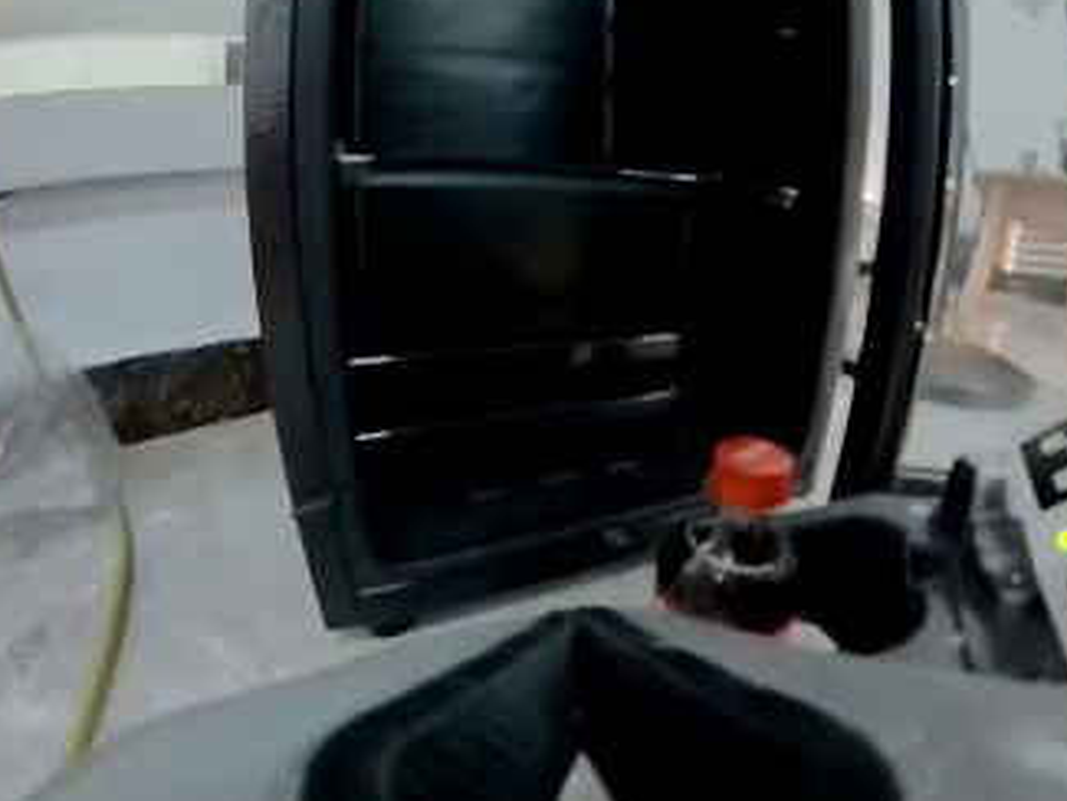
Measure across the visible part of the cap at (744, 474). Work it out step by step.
Actual size ≈ 2.8 cm
Endpoints: (710, 474), (792, 474)
Size in the image = 792 − 710 = 82 px
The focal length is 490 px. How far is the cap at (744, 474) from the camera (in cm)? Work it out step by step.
Distance = focal length × actual size ÷ size in the image = 490 × 2.8 ÷ 82 = 16.7 cm
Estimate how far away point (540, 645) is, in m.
0.093
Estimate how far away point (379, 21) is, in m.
0.419
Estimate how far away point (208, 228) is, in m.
0.492
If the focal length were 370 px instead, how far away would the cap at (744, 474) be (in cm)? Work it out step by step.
Distance = focal length × actual size ÷ size in the image = 370 × 2.8 ÷ 82 = 12.6 cm
